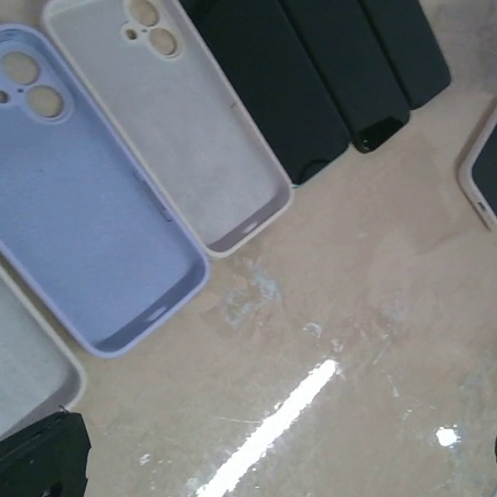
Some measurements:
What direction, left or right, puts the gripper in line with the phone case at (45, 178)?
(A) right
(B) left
(B)
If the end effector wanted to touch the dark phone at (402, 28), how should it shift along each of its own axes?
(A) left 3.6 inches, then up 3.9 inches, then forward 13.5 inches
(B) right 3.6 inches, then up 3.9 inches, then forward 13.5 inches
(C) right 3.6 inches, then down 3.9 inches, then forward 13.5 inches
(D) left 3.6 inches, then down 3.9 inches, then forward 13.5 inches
(B)
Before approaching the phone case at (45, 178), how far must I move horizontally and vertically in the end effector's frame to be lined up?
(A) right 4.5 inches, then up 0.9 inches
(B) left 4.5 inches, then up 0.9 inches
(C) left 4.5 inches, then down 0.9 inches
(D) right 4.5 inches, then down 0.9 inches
(B)
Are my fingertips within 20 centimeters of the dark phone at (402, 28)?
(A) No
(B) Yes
(A)
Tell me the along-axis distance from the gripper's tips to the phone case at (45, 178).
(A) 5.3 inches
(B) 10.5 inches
(A)
